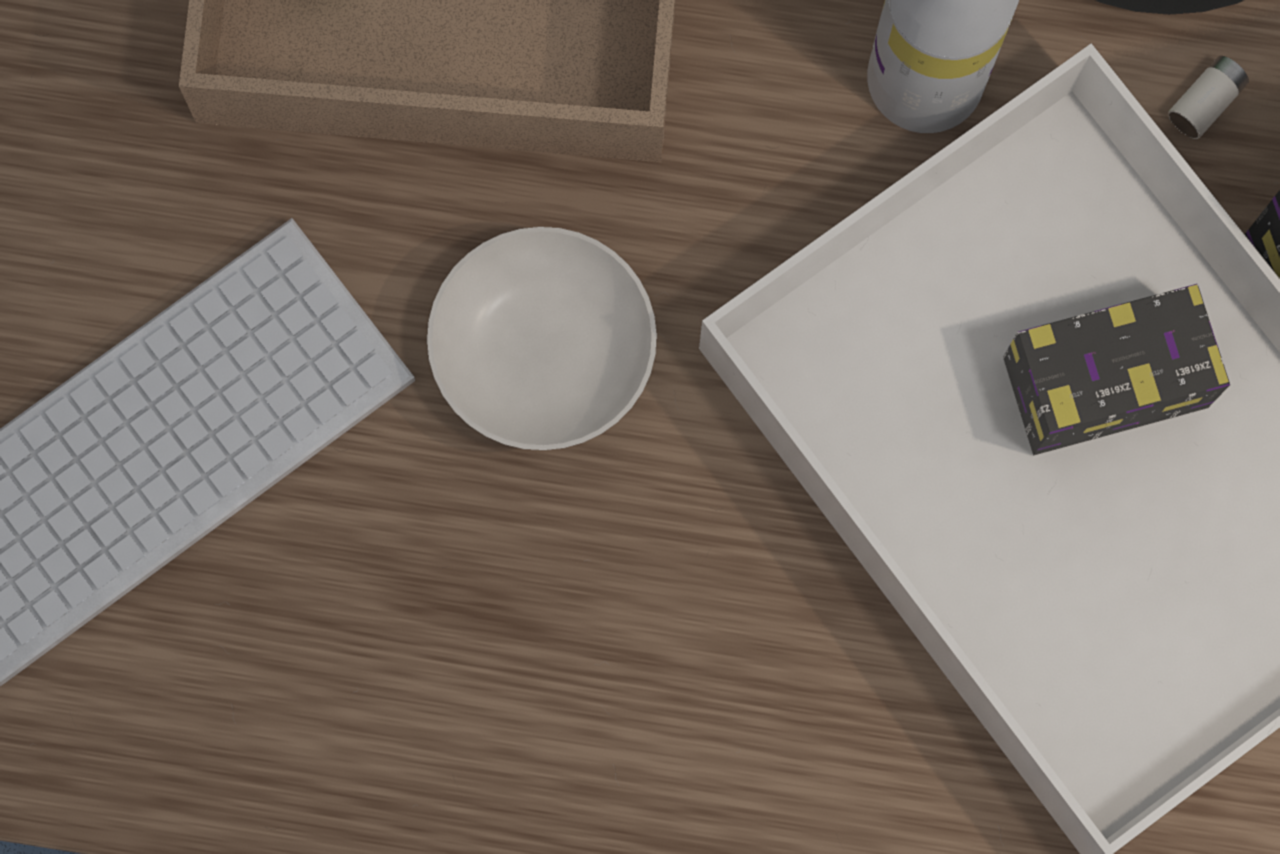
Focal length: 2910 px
Operator: Is the battery at (1208, 97) out past 3 feet from the camera?
Robot: Yes
Operator: Is the keyboard at (178, 434) out past 3 feet from the camera?
Robot: Yes
Operator: Is pixel (16, 535) out past 7 feet from the camera?
Robot: No
Operator: Is the box at (1115, 369) out past 8.9 feet from the camera?
Robot: No
Operator: Is the bowl at (541, 338) out past 15 feet from the camera?
Robot: No
Operator: Is pixel (67, 411) out past 4 feet from the camera?
Robot: Yes
Operator: What distance separates pixel (832, 641) from the camera (feet)?
Robot: 5.9 feet
